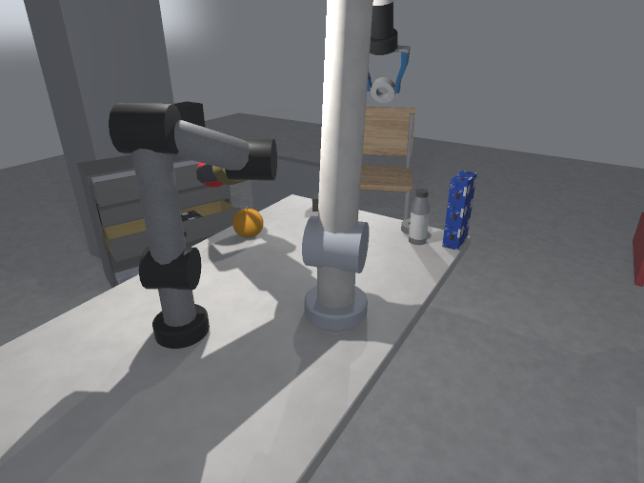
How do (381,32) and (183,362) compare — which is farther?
(381,32)

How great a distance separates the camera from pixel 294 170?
2382mm

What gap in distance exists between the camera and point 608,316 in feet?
7.239

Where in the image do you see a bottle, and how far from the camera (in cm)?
(419,218), 107.8 cm

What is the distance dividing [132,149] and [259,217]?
516mm

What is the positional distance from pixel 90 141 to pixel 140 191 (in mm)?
1968

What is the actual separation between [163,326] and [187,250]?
149 millimetres

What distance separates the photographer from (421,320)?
2.192 metres

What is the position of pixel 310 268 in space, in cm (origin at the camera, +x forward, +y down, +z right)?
(101.3, 6.1, -2.7)

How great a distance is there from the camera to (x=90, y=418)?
0.643m

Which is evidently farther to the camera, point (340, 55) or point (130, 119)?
point (340, 55)

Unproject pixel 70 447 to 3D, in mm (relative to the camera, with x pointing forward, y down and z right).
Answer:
(602, 274, -335)

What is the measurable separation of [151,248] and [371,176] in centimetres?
217.1

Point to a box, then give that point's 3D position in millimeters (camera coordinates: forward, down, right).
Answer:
[459, 209], at (1038, -78, 330)

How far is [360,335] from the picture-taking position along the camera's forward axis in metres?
0.799

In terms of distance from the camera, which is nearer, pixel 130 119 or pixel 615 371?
pixel 130 119

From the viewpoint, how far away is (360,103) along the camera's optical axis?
692mm

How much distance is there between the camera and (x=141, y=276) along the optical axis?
717 mm

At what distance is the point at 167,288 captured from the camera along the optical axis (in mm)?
734
